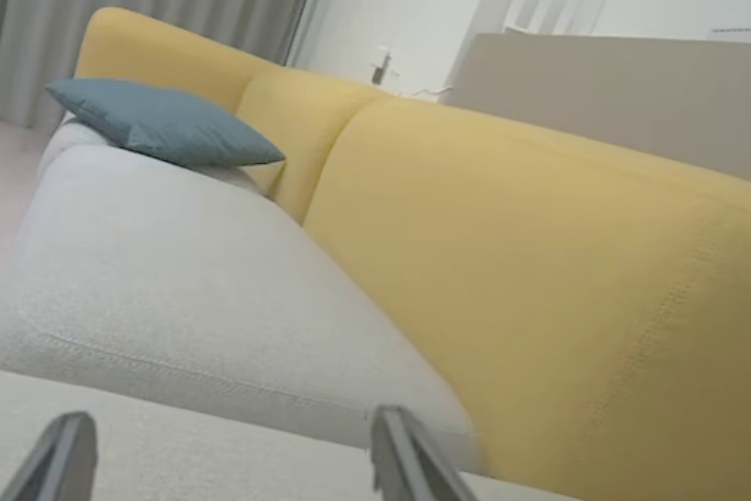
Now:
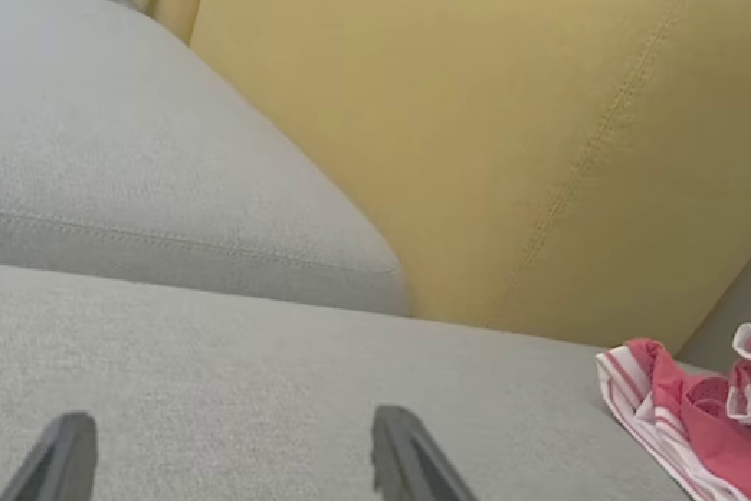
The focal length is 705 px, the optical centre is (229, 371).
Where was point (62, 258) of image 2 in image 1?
[194, 401]
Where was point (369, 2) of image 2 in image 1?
[460, 207]
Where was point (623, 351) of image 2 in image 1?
out of view
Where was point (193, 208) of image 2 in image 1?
[300, 369]
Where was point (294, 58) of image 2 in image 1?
[394, 246]
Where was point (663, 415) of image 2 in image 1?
out of view
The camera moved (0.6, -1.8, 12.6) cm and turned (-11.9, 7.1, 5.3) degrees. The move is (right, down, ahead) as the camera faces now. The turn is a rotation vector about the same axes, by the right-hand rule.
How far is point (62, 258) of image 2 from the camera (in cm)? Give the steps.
In image 1: (194, 401)
Lens distortion: small
Corrected for the turn = (194, 401) rotated by (11.9, -7.1, -5.3) degrees = (100, 260)
Disparity in x = 100 - 62 = 38 px
Pixels from centre = 100 - 229 = -129 px
Depth = (focal length * move right - pixels from centre * move ahead) / disparity = (705 * 0.6 - (-129) * 12.6) / 38 = (423 - (-1625.4)) / 38 = 2048.4 / 38 = 53.9 cm
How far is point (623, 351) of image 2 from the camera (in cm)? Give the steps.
In image 1: out of view, so can't triangulate
Depth by eye ~ 41.9 cm
